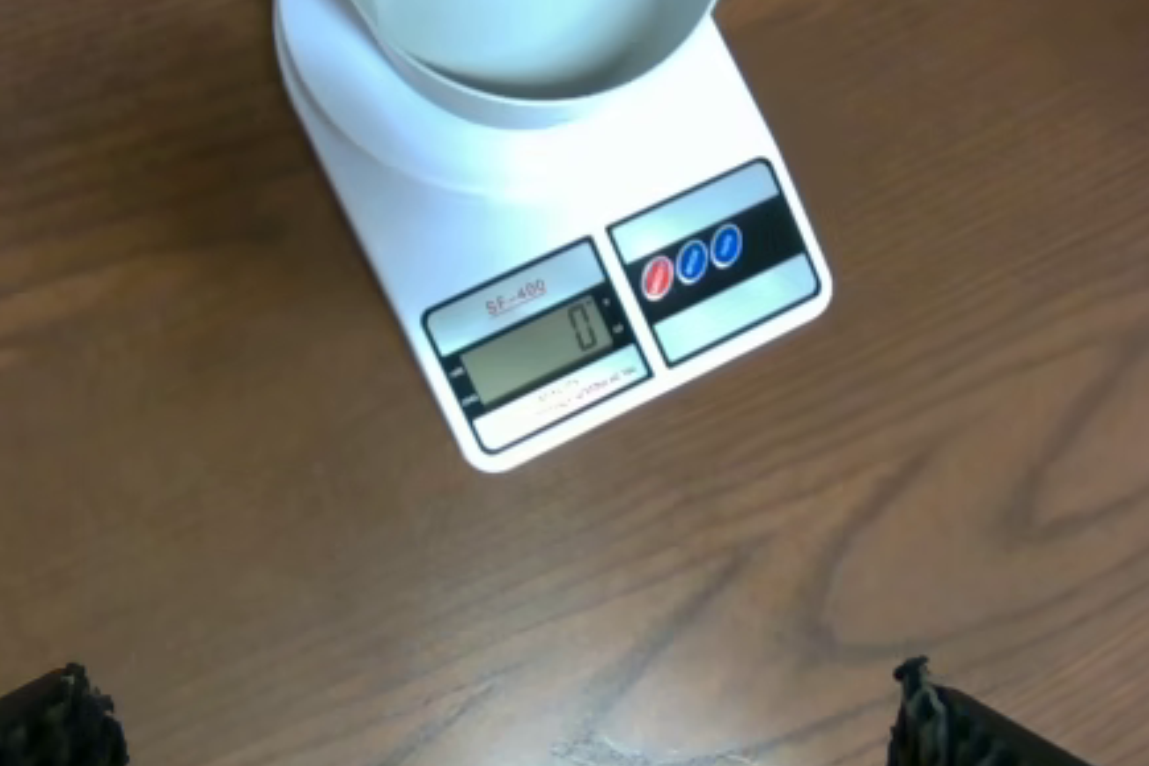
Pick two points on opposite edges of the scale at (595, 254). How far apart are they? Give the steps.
Physical size: about 15.1 cm
Edges: (357, 232), (728, 52)
Size in pixels = sqrt((728 - 357)^2 + (232 - 52)^2) = 412 px
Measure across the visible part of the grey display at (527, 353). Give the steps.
Physical size: about 5.1 cm
Edges: (473, 379), (603, 319)
Size in pixels = sqrt((603 - 473)^2 + (379 - 319)^2) = 143 px
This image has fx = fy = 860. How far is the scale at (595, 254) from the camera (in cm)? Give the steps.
Depth = focal length * physical size / size in pixels = 860 * 15.1 / 412 = 31.5 cm
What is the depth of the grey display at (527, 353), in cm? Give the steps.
Depth = focal length * physical size / size in pixels = 860 * 5.1 / 143 = 30.7 cm
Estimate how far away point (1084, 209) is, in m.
0.351
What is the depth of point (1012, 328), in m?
0.343
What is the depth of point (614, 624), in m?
0.316
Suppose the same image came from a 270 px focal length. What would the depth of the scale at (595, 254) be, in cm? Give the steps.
Depth = focal length * physical size / size in pixels = 270 * 15.1 / 412 = 9.9 cm
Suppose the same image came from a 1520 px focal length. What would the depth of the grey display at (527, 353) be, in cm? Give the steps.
Depth = focal length * physical size / size in pixels = 1520 * 5.1 / 143 = 54.2 cm
